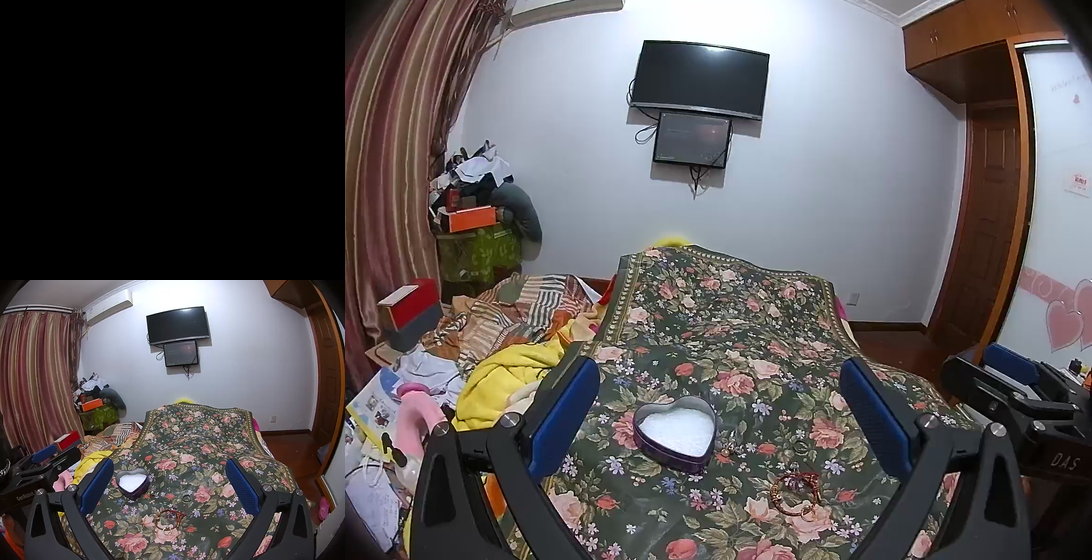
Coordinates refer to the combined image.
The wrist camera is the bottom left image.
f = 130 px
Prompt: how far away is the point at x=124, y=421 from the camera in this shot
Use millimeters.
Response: That's 2010 millimeters.

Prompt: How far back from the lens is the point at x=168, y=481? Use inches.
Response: I'd estimate 14.1 inches.

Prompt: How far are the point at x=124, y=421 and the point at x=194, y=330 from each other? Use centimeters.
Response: The distance is about 162.5 centimeters.

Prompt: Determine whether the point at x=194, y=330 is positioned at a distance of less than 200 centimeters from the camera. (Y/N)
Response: Y.

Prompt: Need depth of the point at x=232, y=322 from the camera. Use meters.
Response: Depth: 1.113 meters.

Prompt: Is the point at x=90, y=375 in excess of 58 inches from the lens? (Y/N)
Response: Y.

